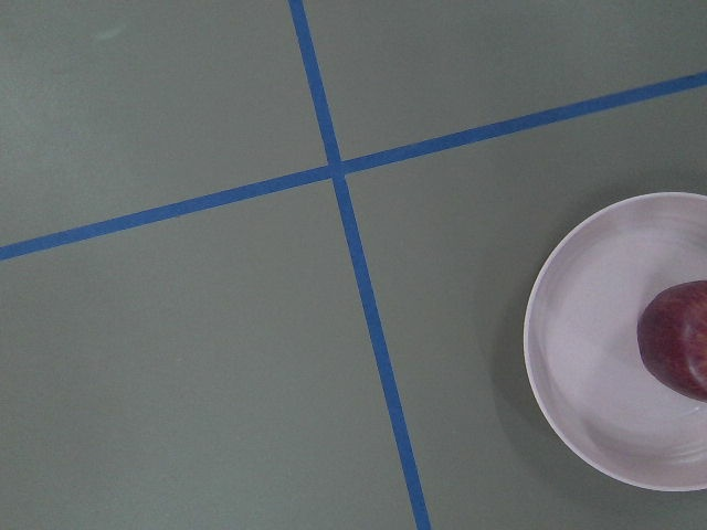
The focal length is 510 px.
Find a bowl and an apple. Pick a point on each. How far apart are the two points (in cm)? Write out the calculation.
Bowl: at (630, 425), depth ~ 36.0 cm
Apple: at (674, 320), depth ~ 31.2 cm
Gap in the image plane ~ 7.9 cm
Depth gap = 36.0 - 31.2 = 4.8 cm
Straight-line distance = sqrt(gap in the image plane**2 + depth gap**2) = sqrt(7.9**2 + 4.8**2) = 9.2 cm
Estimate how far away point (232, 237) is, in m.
0.382
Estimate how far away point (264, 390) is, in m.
0.378
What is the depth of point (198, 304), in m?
0.381
